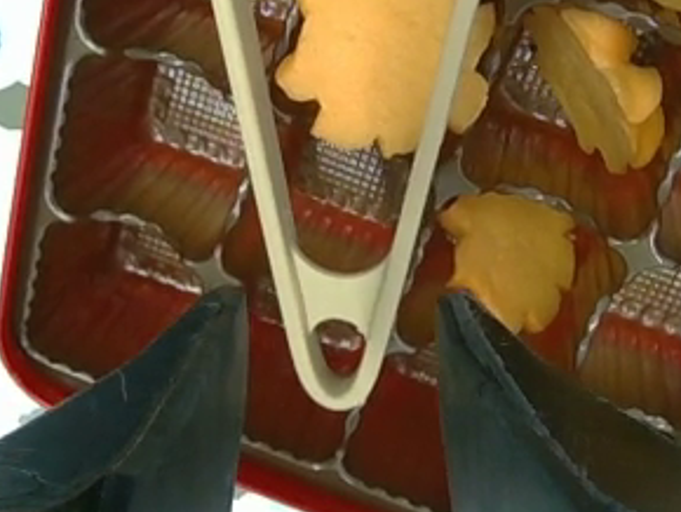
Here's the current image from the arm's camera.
### closer to camera: point <581, 191> or point <428, 428>?
Point <581, 191>

### In the actual world, point <374, 351> is how far from point <428, 428>? Roughly is fine.
55 mm

### How much more depth does point <186, 297> have than point <95, 508>? Roughly is fine.
207 mm

### For the log: distance between point <95, 508> and point <412, 290>? Roughly is fine.
153 mm

